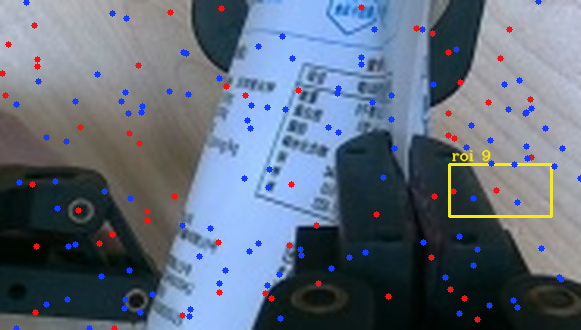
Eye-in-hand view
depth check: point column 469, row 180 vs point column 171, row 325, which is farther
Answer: Point column 171, row 325
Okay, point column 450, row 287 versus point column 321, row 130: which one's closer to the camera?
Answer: Point column 450, row 287
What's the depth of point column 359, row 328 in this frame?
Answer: 0.069m
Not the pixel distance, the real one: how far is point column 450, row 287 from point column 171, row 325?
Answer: 0.075m
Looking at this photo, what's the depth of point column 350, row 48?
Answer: 0.127m
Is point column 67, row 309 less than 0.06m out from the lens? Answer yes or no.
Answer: No
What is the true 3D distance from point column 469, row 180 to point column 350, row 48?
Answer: 0.042m
